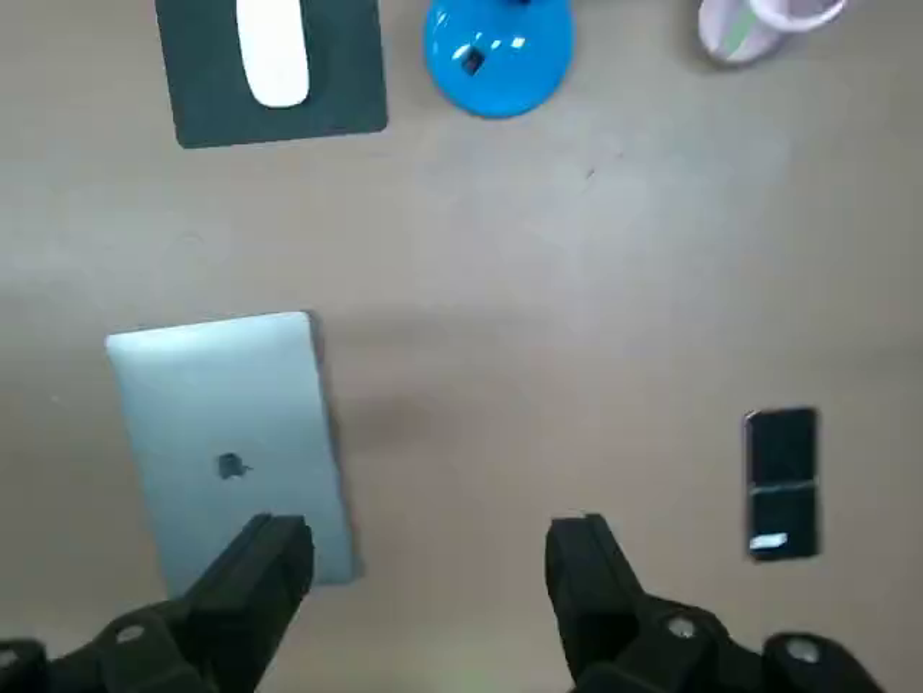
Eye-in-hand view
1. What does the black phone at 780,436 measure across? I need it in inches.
Maybe 3.0 inches.
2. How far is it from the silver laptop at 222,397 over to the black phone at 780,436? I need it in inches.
It's about 23.0 inches.
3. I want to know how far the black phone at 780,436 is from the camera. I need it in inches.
I'd estimate 22.9 inches.
